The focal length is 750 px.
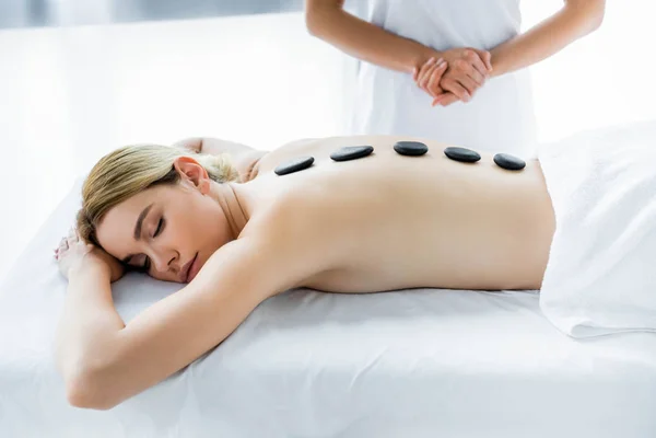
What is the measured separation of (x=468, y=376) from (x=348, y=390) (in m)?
0.18

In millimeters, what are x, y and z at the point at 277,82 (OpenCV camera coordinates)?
(-184, -493, 2730)

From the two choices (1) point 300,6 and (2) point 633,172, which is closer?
(2) point 633,172

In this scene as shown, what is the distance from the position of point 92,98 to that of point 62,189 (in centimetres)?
40

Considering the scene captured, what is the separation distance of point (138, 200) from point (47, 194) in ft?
4.50

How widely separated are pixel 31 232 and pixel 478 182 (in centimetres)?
156

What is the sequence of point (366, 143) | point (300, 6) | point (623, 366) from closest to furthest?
point (623, 366) < point (366, 143) < point (300, 6)

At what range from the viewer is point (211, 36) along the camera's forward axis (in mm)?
2828

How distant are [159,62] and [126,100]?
0.20 metres

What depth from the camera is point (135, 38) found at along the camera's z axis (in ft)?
9.32

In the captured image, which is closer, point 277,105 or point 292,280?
point 292,280

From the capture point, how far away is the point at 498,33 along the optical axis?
1.75 m

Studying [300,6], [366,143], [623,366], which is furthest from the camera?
[300,6]

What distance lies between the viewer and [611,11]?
257cm

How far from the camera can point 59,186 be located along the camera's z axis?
2555mm

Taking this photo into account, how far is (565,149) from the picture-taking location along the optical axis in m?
1.42

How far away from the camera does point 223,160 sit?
1.56m

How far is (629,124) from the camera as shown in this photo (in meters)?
1.43

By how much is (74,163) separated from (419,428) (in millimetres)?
1881

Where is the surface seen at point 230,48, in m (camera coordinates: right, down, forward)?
(-0.36, -0.63, 2.80)

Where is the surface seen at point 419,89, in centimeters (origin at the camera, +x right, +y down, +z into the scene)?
(21, -30, 177)

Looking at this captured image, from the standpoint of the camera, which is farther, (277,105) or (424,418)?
(277,105)

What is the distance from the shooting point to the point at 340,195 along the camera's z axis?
130 centimetres
